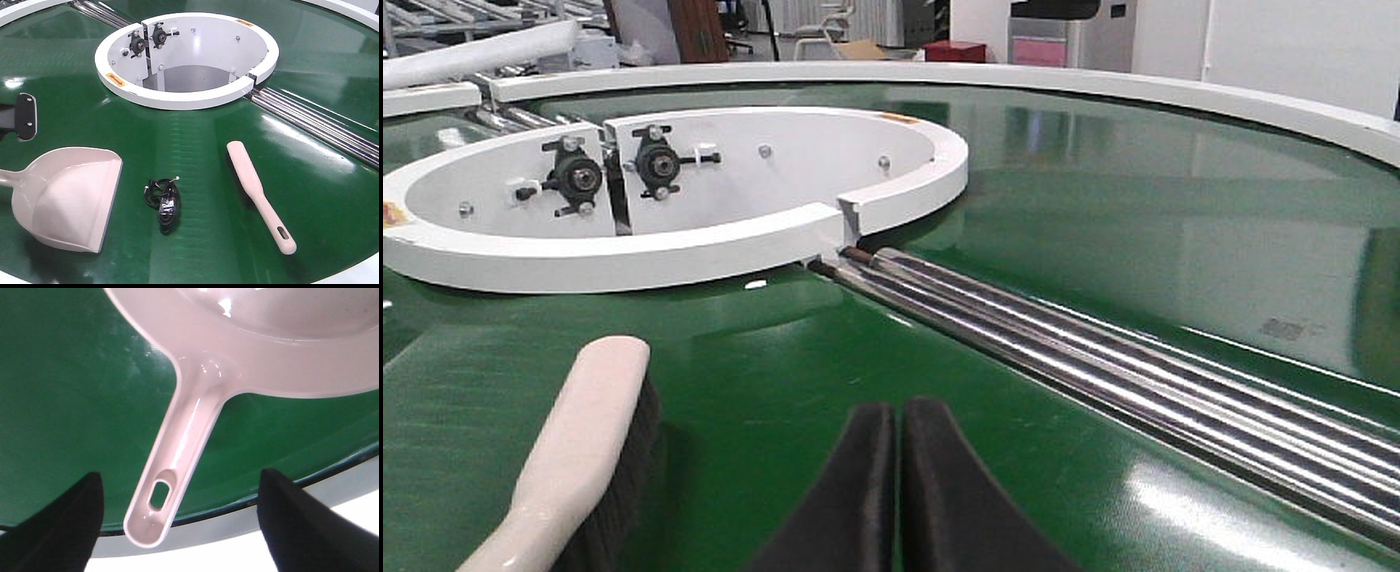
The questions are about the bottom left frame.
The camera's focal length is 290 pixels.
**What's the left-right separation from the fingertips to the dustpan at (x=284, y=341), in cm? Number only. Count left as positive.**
-6.9

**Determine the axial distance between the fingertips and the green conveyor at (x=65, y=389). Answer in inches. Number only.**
7.0

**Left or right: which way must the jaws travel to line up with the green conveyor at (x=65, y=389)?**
left

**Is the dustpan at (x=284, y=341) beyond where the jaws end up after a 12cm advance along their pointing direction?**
No

